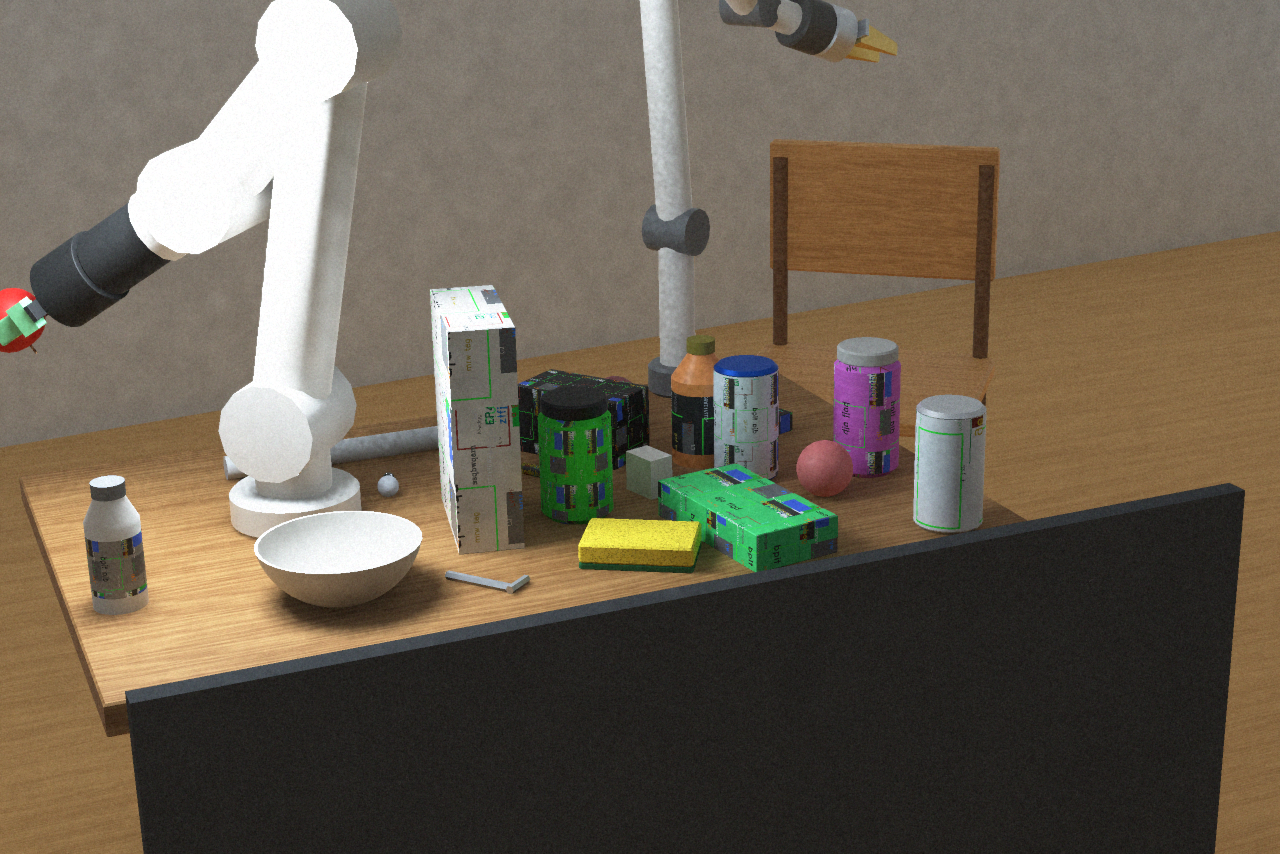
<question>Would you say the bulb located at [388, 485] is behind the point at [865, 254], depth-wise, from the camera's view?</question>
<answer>No.</answer>
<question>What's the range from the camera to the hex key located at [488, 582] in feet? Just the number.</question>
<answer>5.9</answer>
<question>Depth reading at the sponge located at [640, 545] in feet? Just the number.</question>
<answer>6.0</answer>
